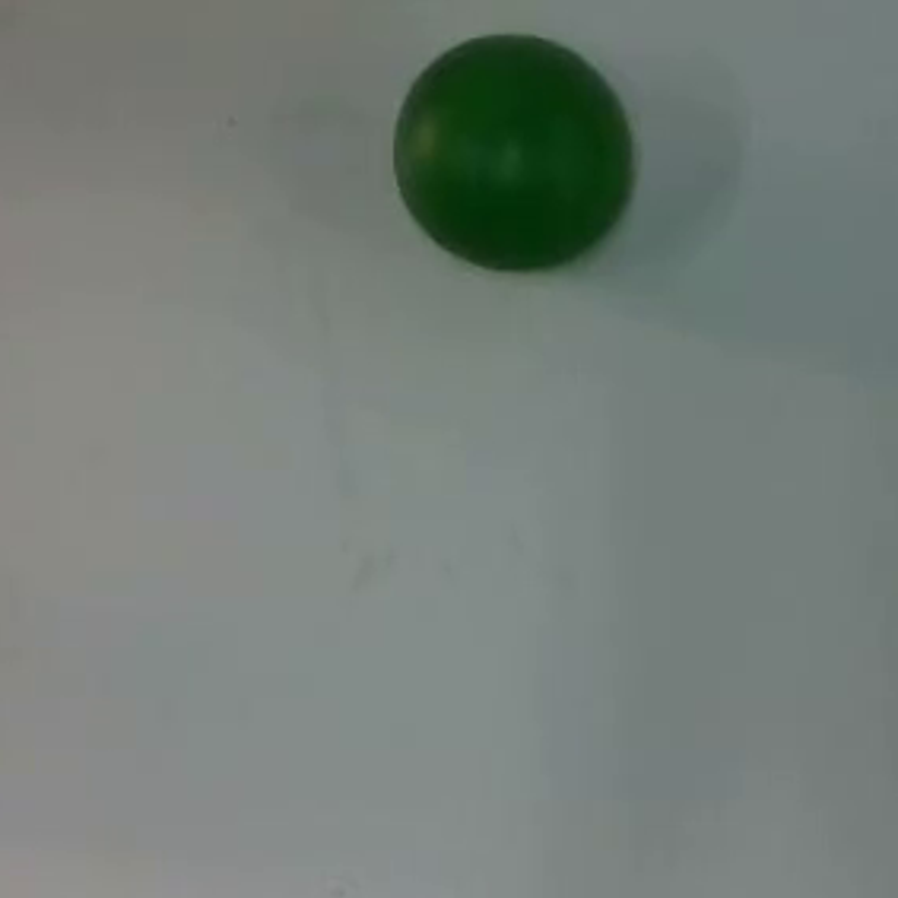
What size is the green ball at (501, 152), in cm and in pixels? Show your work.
Physical size ≈ 4.4 cm
Opposite edges: (395, 152), (633, 152)
Size in pixels = 633 − 395 = 238 px
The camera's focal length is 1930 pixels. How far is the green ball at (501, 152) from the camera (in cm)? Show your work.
Distance = focal length × physical size ÷ size in pixels = 1930 × 4.4 ÷ 238 = 35.7 cm
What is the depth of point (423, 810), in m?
0.363
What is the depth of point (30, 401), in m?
0.384
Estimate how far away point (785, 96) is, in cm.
39.5
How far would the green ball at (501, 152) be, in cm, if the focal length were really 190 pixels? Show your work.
Distance = focal length × physical size ÷ size in pixels = 190 × 4.4 ÷ 238 = 3.5 cm
